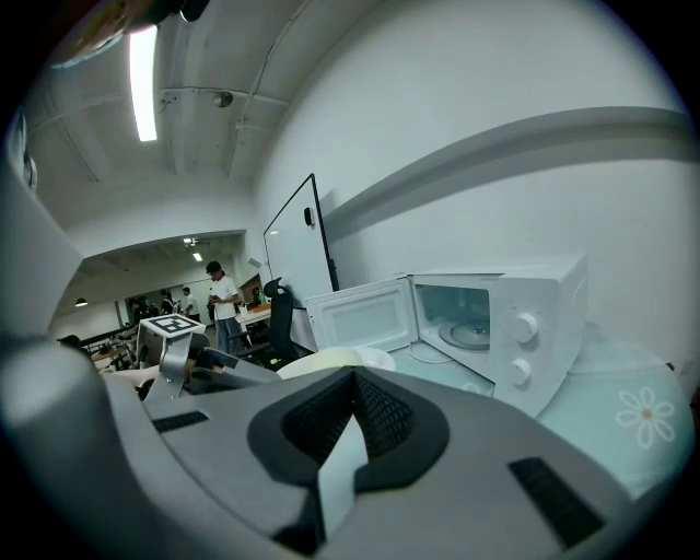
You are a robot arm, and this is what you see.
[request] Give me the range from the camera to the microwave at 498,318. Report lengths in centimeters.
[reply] The camera is separated from the microwave at 498,318 by 24.7 centimeters.
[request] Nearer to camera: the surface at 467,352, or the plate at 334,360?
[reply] Between the surface at 467,352 and the plate at 334,360, the lens is nearest to the plate at 334,360.
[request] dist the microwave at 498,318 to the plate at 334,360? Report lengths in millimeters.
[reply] The direct distance between the microwave at 498,318 and the plate at 334,360 works out to 302 millimeters.
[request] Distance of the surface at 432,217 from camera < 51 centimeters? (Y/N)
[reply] N
